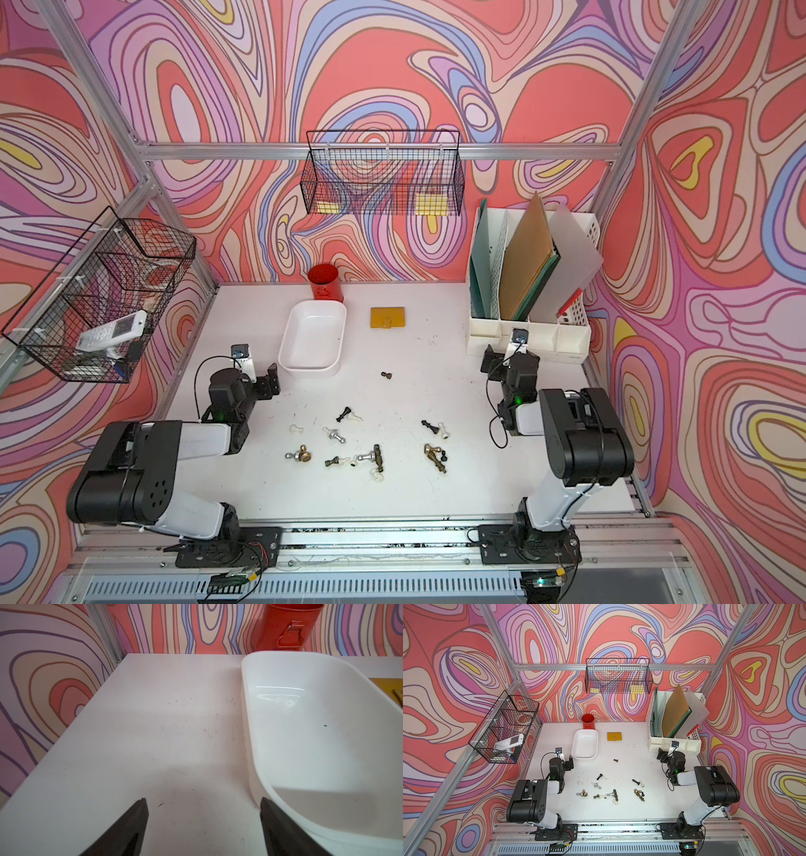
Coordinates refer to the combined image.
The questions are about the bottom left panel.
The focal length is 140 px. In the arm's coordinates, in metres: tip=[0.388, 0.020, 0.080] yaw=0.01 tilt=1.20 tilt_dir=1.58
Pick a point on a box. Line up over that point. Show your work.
Box: pixel (305, 735)
Where the gripper would land: (203, 827)
Error right in the image ≈ 0.155 m
Error up in the image ≈ 0.105 m
Image right, in the arm's axes = (cos(yaw), sin(yaw)) = (cos(0.01), sin(0.01)) = (1.000, 0.010)
Image up, in the arm's axes = (-sin(yaw), cos(yaw)) = (-0.010, 1.000)
Move = error right × image right + error up × image up = 0.155 × (1.000, 0.010) + 0.105 × (-0.010, 1.000) = (0.154, 0.107) m
Target = tip + move = (0.388, 0.020) + (0.154, 0.107) = (0.542, 0.127) m
Length of the move = √(0.154² + 0.107²) = 0.188 m
Lined up to begin with (within 0.02 m)? 0.188 ≥ 0.02, so no
